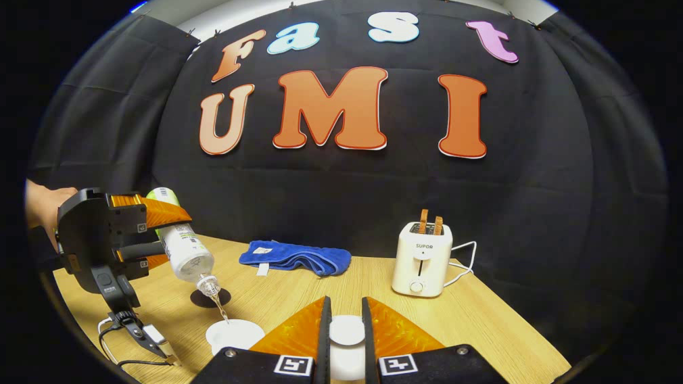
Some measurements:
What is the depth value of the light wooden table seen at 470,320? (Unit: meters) 0.290 m.
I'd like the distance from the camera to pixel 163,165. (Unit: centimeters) 81.9 cm.
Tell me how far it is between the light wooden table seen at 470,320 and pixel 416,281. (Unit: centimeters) 15.7 cm.
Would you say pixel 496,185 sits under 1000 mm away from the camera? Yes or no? Yes.
